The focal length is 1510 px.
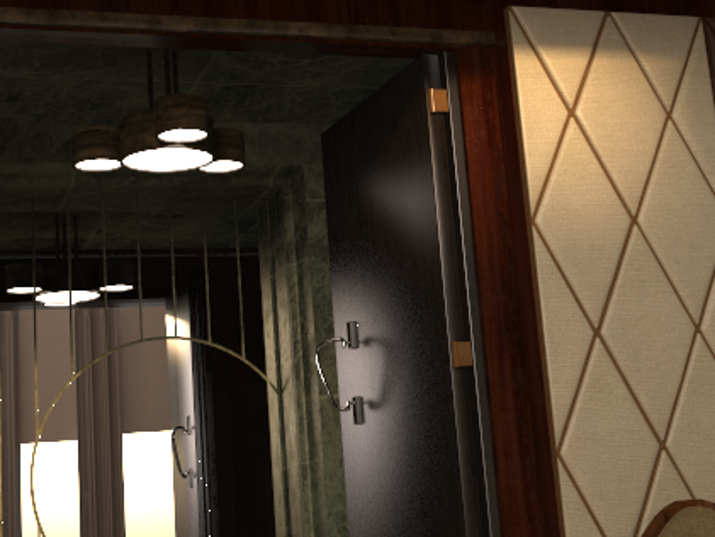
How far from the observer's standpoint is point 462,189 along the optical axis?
156 inches

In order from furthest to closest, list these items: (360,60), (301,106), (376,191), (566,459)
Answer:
(301,106), (360,60), (376,191), (566,459)

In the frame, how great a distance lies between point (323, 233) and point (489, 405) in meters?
1.65

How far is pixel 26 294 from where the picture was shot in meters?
5.33

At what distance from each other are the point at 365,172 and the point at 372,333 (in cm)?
47

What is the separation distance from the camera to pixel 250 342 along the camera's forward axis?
18.2ft

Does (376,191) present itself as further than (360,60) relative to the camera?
No

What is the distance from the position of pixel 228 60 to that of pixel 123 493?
5.16 ft

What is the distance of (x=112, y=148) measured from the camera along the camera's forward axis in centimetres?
448

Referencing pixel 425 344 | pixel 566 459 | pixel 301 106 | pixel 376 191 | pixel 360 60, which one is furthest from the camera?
pixel 301 106

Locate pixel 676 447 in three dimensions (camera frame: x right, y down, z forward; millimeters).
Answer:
(811, 457, 3816)

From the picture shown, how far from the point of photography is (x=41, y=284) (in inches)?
211

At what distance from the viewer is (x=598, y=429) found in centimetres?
376

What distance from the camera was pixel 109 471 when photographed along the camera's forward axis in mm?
5290

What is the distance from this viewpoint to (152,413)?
5.37 metres

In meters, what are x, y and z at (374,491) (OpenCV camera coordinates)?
(0.05, 0.62, 4.31)

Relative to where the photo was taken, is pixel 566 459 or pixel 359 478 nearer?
pixel 566 459

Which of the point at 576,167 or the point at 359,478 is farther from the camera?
the point at 359,478

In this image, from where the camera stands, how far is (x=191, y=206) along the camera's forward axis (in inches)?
219

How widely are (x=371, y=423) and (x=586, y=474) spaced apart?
807 millimetres

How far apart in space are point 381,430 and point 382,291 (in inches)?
15.2

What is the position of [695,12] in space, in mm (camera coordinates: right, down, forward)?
(957, -723, 4171)

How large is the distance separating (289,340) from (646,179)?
183 centimetres
